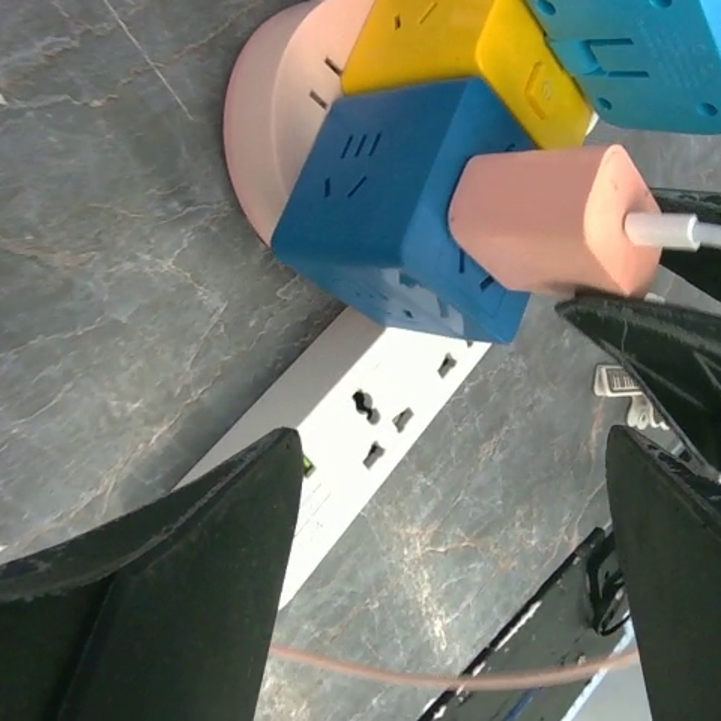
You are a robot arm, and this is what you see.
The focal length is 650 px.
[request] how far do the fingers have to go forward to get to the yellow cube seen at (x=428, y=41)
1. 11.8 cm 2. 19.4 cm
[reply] 1. 11.8 cm
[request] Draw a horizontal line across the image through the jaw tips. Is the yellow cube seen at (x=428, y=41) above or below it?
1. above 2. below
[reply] 1. above
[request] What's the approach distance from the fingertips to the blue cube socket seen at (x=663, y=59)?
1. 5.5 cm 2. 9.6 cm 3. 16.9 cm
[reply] 2. 9.6 cm
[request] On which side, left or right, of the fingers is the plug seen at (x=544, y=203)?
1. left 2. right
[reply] 2. right
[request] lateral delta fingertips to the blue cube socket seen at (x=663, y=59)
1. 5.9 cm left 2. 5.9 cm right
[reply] 2. 5.9 cm right
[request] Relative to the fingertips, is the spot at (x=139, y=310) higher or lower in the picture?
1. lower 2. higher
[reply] 2. higher
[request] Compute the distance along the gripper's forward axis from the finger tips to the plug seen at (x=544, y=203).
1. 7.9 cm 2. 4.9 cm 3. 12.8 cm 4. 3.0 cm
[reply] 2. 4.9 cm
